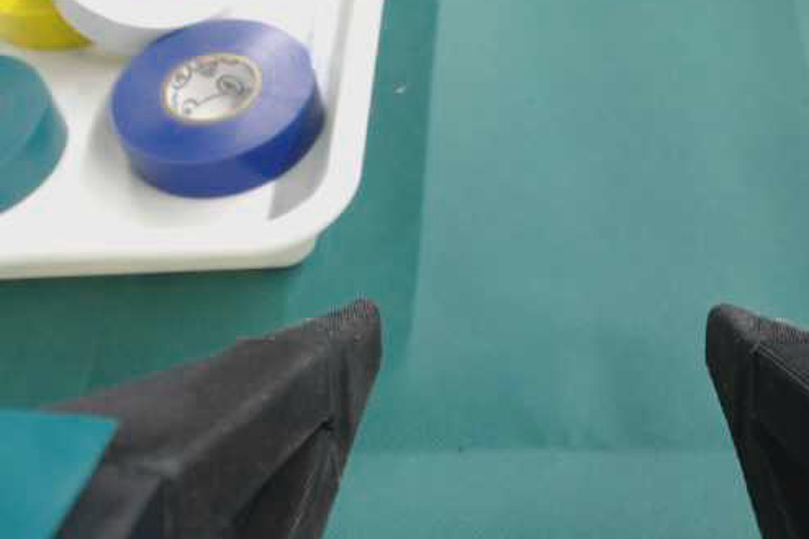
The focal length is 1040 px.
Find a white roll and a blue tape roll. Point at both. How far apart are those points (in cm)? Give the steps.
White roll: pixel (118, 9), depth ~ 39.2 cm
Blue tape roll: pixel (216, 107), depth ~ 40.3 cm
Difference across the image ~ 4.9 cm
Depth difference = 40.3 - 39.2 = 1.1 cm
Distance = sqrt(difference across the image**2 + depth difference**2) = sqrt(4.9**2 + 1.1**2) = 5.0 cm
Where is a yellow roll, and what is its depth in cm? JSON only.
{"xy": [30, 22], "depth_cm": 41.8}
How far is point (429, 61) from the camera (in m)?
0.414
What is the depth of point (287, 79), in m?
0.382
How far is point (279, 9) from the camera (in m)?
0.439
